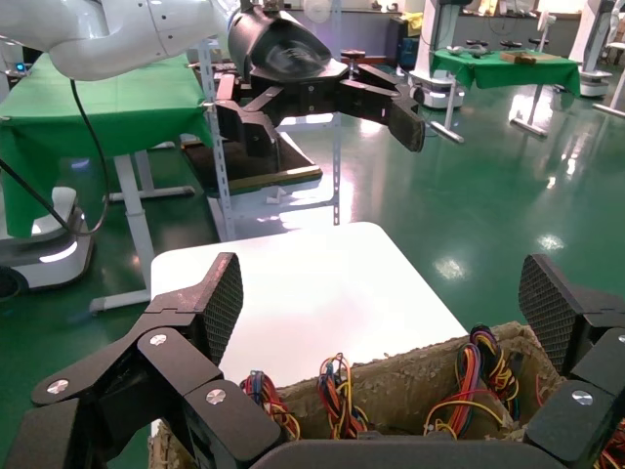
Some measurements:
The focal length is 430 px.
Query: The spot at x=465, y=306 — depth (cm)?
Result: around 173.7 cm
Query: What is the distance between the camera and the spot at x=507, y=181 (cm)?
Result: around 266.7 cm
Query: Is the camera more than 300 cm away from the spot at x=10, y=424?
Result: no
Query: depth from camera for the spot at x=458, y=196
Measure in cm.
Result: around 253.8 cm
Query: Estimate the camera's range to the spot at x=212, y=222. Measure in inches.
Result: around 97.2 in
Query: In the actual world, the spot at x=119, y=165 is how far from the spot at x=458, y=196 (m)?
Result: around 1.854 m
